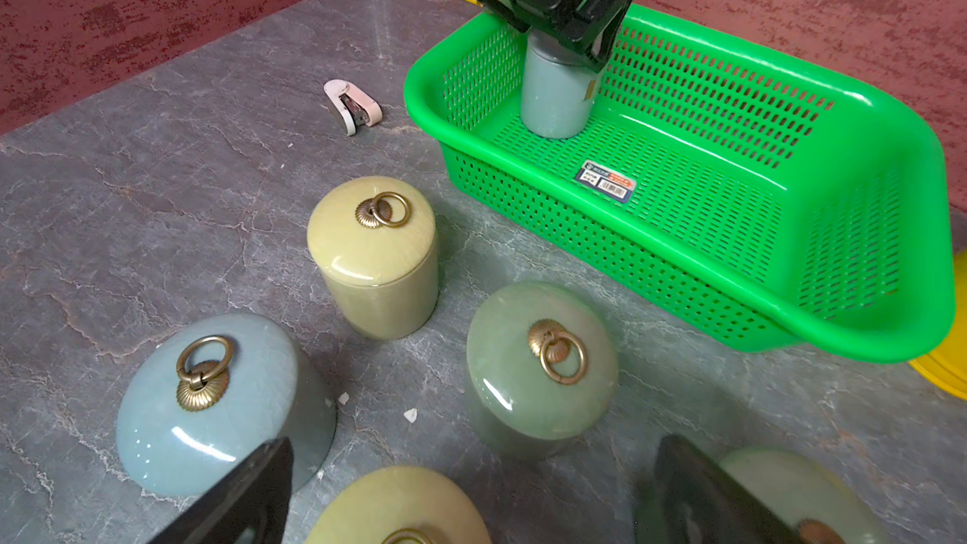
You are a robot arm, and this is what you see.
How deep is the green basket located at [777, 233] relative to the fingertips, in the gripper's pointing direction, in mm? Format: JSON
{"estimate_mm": 261}
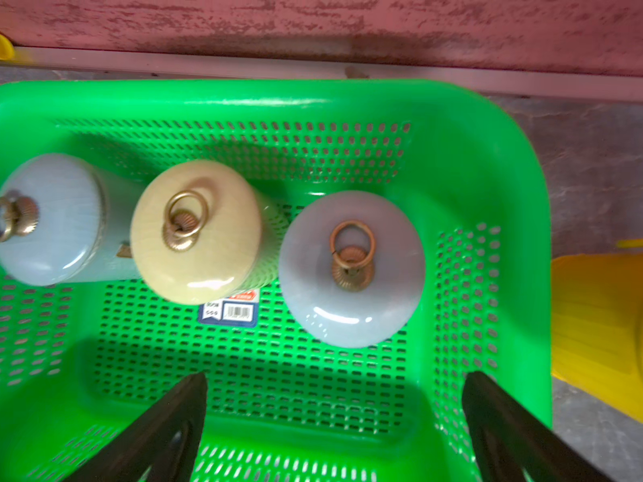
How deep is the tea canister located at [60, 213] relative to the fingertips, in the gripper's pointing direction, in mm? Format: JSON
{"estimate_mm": 86}
